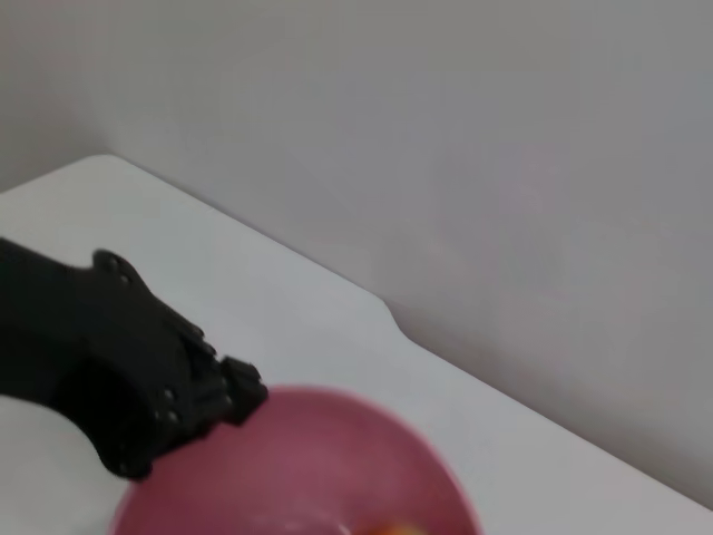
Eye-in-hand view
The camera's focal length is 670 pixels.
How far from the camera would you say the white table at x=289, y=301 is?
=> 54.7 cm.
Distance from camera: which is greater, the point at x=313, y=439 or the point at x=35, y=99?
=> The point at x=35, y=99.
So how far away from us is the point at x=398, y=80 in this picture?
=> 43.0 cm.
